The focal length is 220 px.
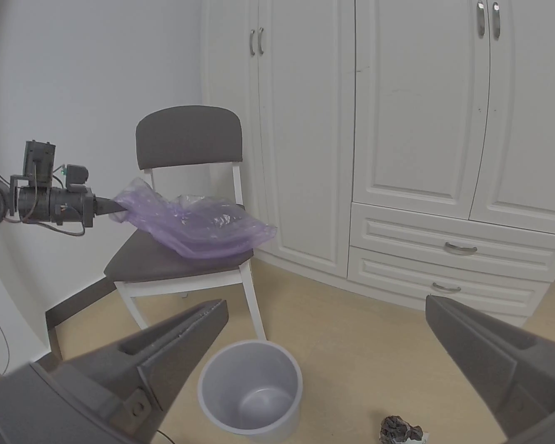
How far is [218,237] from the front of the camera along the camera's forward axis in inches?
20.12

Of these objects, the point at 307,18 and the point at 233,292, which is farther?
the point at 233,292

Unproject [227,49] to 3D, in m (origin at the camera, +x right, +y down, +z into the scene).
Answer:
(-0.255, -0.740, 0.779)

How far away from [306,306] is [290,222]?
1.208 ft

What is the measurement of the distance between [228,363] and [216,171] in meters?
0.893

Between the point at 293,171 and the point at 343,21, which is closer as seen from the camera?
the point at 343,21

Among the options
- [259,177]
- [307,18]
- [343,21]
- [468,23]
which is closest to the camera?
[468,23]

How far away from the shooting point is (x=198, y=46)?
3.095 ft

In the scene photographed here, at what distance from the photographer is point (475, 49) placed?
299 mm

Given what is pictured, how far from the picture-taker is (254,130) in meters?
0.867

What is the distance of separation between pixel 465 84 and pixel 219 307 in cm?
70.6

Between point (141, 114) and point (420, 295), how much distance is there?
1521 mm

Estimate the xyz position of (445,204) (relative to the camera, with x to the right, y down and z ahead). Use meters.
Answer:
(0.509, -0.041, 0.532)

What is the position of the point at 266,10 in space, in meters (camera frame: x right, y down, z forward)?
(-0.087, -0.796, 0.603)

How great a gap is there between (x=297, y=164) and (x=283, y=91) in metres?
0.282

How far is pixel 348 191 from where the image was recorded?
723mm

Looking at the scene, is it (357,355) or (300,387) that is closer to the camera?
(300,387)

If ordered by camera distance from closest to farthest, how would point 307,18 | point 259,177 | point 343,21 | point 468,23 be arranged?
point 468,23
point 343,21
point 307,18
point 259,177

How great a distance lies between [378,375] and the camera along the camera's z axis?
1.882 feet

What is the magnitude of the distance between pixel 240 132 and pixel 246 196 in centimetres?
37.0

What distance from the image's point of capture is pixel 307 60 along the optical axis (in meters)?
0.607

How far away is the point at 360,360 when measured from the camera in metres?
0.637

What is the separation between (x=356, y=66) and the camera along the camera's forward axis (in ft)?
1.721
